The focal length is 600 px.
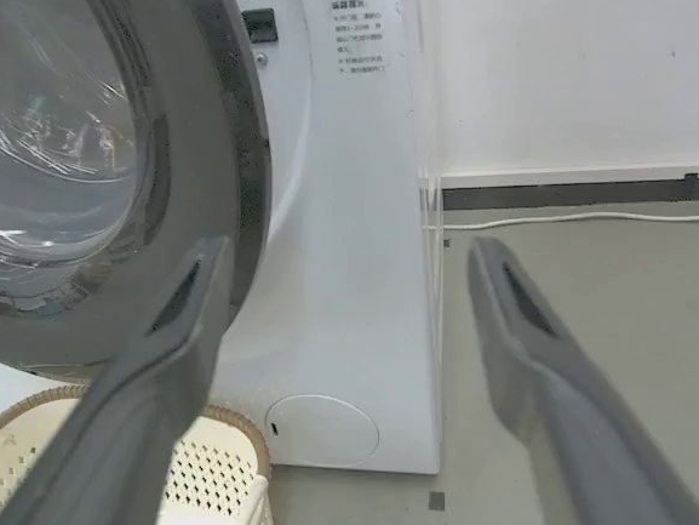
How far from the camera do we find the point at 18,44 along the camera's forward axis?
1.434 ft

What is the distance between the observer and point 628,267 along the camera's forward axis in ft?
2.843

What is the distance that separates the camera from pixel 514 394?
0.292 feet

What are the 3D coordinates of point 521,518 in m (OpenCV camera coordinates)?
(0.168, 0.249, 0.599)

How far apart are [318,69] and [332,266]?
0.158m

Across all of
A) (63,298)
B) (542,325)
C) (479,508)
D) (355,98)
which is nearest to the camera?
(542,325)

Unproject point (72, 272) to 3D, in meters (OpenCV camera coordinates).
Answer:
(-0.222, 0.008, 0.469)

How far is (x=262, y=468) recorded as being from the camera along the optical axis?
49.6 cm

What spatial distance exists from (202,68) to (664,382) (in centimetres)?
63.1

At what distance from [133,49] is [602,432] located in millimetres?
349

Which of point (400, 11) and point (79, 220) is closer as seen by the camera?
point (400, 11)

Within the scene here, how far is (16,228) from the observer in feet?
1.650

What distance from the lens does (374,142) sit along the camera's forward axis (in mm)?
396

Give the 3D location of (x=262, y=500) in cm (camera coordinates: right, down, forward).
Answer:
(-7.0, 18.8, 48.2)

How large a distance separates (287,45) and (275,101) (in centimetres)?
4.2

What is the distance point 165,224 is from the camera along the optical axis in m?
0.414

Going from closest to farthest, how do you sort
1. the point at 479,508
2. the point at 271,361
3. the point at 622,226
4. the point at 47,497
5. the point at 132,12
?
the point at 47,497 → the point at 132,12 → the point at 271,361 → the point at 479,508 → the point at 622,226

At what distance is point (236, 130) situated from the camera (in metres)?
0.355

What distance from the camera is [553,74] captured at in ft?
2.870

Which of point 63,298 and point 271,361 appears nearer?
point 63,298

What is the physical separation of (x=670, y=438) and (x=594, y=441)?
667mm

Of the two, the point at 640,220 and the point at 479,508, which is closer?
the point at 479,508

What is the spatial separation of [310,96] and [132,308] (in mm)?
222
